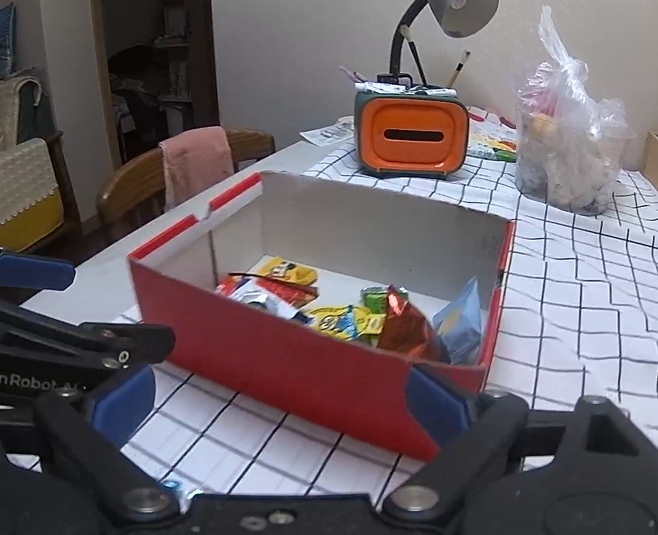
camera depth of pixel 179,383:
373 mm
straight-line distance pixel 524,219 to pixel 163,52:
3441 mm
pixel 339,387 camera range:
300 mm
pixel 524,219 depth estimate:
645 mm
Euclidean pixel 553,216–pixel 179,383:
588 mm
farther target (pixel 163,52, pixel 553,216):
pixel 163,52
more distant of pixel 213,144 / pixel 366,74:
pixel 366,74
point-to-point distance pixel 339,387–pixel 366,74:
1037 mm
